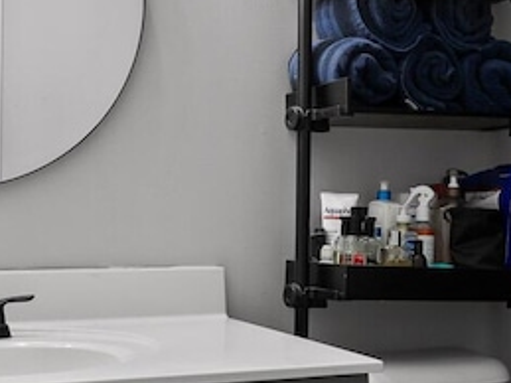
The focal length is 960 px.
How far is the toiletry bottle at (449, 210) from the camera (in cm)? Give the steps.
Opposite edges: (451, 168), (443, 264)
Real size ≈ 21.0 cm
Size in pixels = sqrt((451 - 443)^2 + (264 - 168)^2) = 96 px
Depth = focal length * real size / size in pixels = 960 * 21.0 / 96 = 210.0 cm
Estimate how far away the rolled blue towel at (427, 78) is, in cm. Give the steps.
Opposite edges: (428, 33), (428, 112)
Real size ≈ 16.5 cm
Size in pixels = 112 - 33 = 79 px
Depth = focal length * real size / size in pixels = 960 * 16.5 / 79 = 200.5 cm
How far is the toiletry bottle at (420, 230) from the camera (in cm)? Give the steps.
Opposite edges: (425, 185), (424, 264)
Real size ≈ 16.5 cm
Size in pixels = sqrt((425 - 424)^2 + (264 - 185)^2) = 79 px
Depth = focal length * real size / size in pixels = 960 * 16.5 / 79 = 200.5 cm
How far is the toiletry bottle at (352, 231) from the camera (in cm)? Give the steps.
Opposite edges: (355, 205), (351, 264)
Real size ≈ 12.1 cm
Size in pixels = sqrt((355 - 351)^2 + (264 - 205)^2) = 59 px
Depth = focal length * real size / size in pixels = 960 * 12.1 / 59 = 196.9 cm
